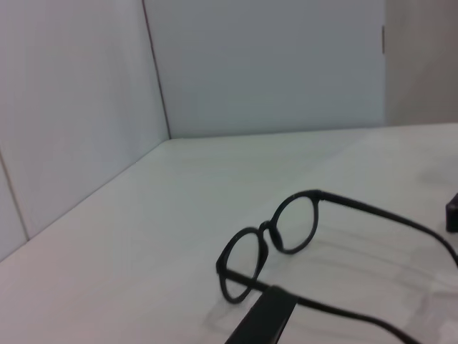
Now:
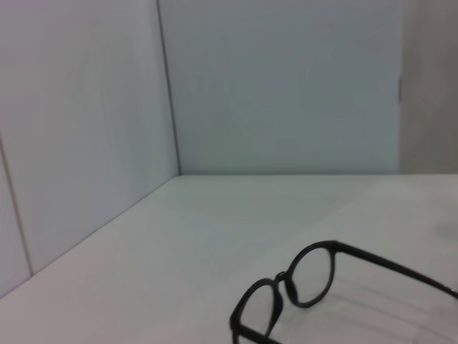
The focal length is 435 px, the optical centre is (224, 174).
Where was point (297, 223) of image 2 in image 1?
[284, 178]
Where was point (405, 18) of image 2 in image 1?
out of view
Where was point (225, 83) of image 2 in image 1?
[209, 43]
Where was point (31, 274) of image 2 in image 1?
[27, 239]
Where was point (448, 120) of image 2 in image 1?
[432, 69]
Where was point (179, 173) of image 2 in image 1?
[170, 137]
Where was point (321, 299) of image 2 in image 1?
[306, 246]
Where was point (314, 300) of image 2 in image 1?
[299, 247]
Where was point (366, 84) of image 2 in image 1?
[350, 36]
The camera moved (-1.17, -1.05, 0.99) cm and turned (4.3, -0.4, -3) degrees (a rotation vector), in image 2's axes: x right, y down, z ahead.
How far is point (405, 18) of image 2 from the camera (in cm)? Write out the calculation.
In image 1: out of view, so can't triangulate
Depth ~ 66.2 cm
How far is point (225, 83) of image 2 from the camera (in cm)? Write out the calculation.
In image 1: (209, 43)
Lens distortion: small
Without the rotation = (209, 43) rotated by (-4.3, 0.4, 3) degrees = (218, 77)
Disparity in x = 218 - 225 = -7 px, too small to triangulate
Depth ~ 76.6 cm
